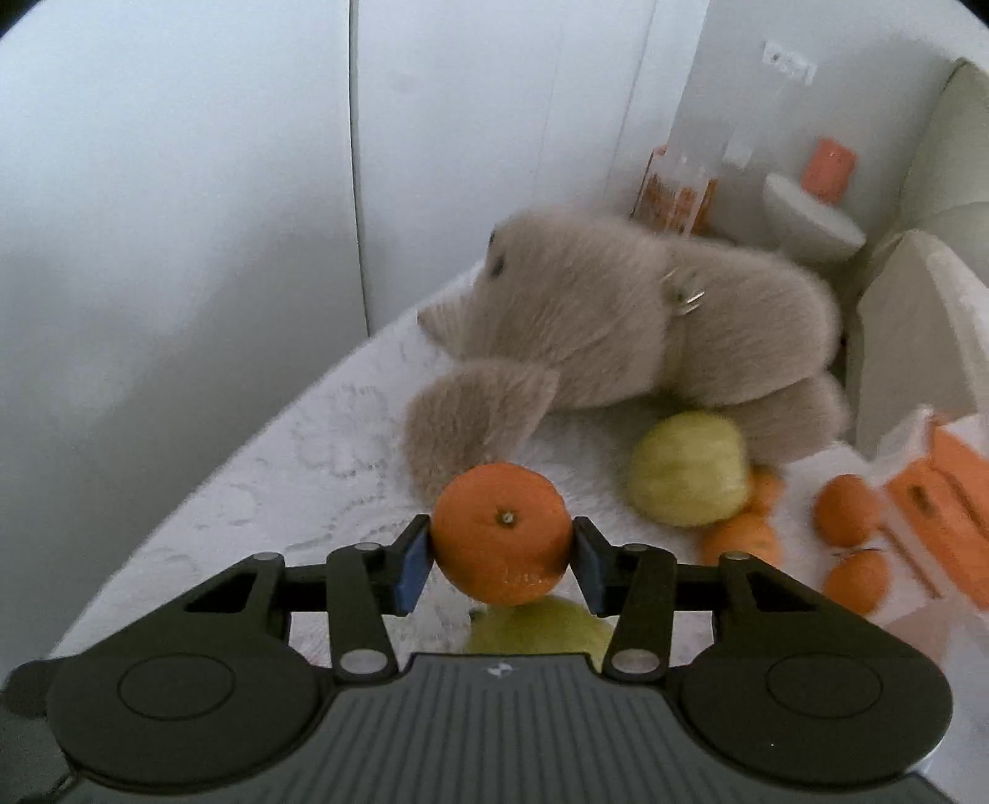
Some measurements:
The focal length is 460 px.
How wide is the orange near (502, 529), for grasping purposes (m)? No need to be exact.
0.04 m.
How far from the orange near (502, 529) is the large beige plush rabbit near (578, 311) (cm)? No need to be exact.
11 cm.
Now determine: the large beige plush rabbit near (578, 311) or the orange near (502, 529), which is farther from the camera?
The large beige plush rabbit.
